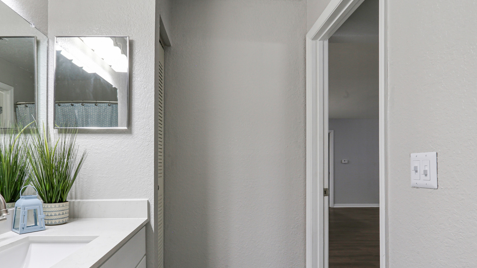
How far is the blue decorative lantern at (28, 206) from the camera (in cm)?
131.4
